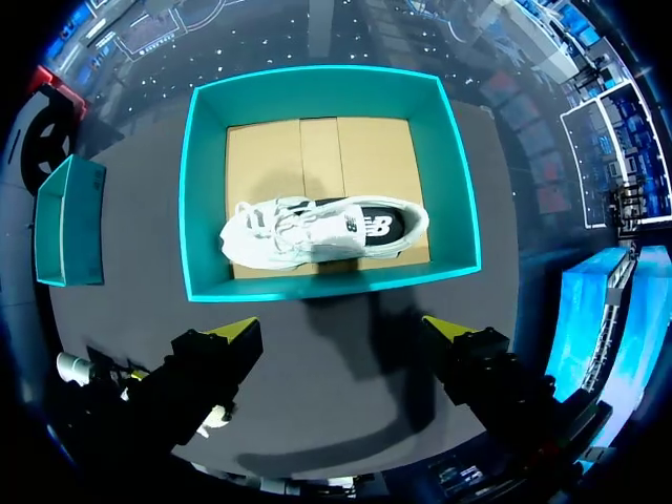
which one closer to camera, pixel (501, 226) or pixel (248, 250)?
For pixel (501, 226) versus pixel (248, 250), closer to the camera is pixel (248, 250).

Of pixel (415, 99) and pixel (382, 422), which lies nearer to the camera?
From the camera's viewpoint, the closer of pixel (415, 99) and pixel (382, 422) is pixel (415, 99).

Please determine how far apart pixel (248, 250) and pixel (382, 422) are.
The vector from pixel (248, 250) to pixel (382, 422) has a length of 458 mm.

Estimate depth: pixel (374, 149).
The camera sees pixel (374, 149) at a depth of 378 mm.

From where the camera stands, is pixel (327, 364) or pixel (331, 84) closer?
When pixel (327, 364) and pixel (331, 84) are compared by distance to the camera, the closer is pixel (331, 84).

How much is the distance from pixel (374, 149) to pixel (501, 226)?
Taking depth into account, pixel (374, 149) and pixel (501, 226) are 336 mm apart.

